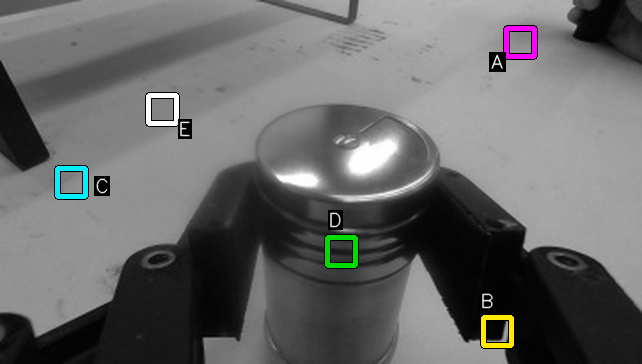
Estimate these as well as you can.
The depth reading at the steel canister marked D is 3 inches.
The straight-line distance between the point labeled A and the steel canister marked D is 15 inches.
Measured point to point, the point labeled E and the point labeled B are 9 inches apart.
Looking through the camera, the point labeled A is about 15 inches away.
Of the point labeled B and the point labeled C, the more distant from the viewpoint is the point labeled C.
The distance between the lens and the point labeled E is 9 inches.
